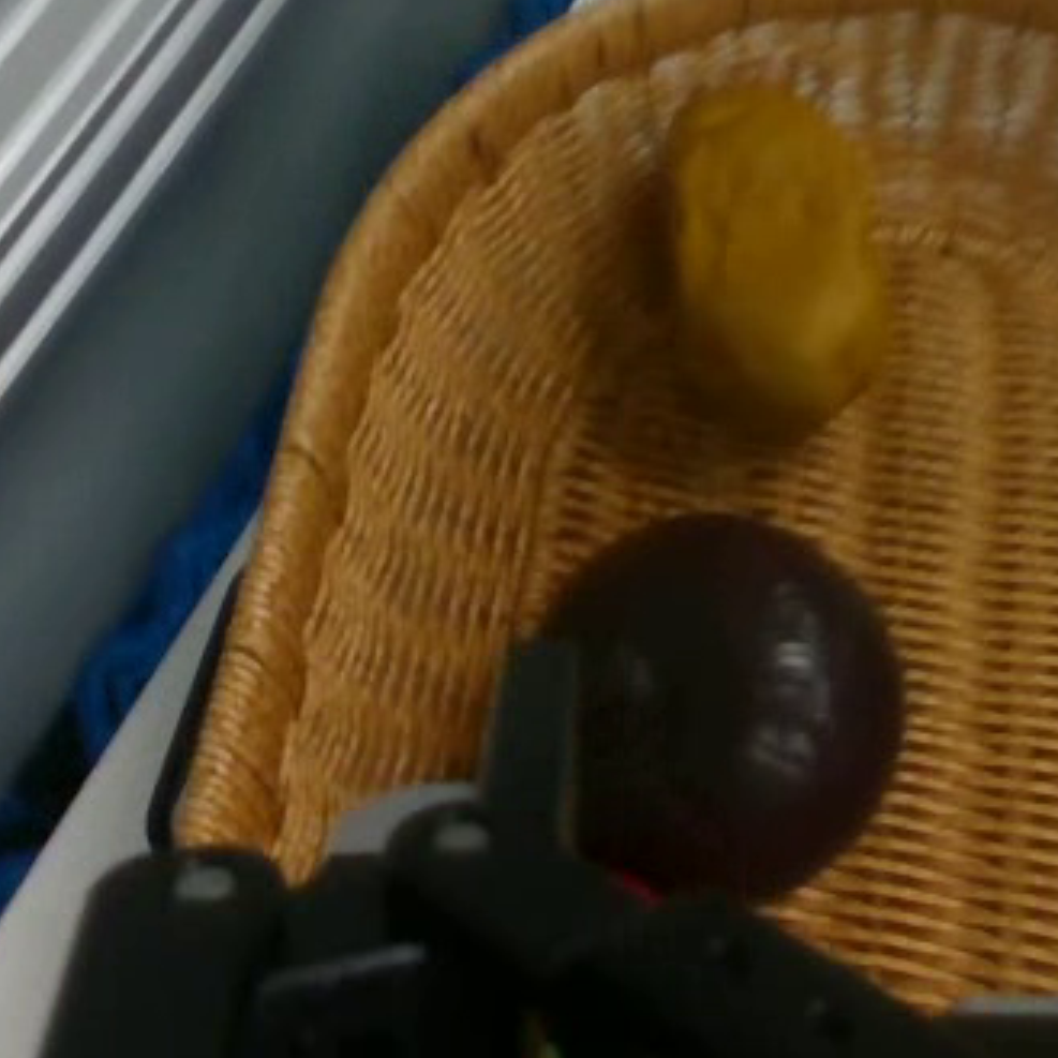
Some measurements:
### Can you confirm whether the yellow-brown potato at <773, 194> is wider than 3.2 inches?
Nope

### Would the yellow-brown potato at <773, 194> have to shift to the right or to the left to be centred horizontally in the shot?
Left

